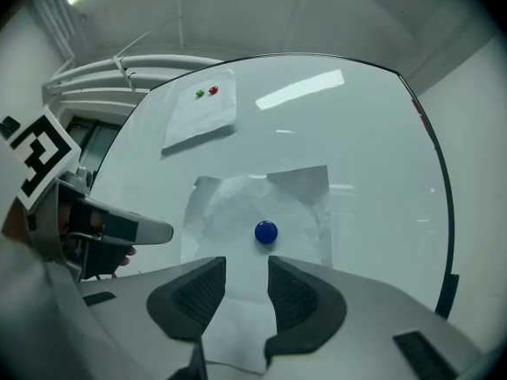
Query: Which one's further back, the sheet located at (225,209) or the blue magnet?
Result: sheet
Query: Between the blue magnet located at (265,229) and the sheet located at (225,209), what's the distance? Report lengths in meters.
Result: 0.067
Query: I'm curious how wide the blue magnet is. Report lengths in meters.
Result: 0.028
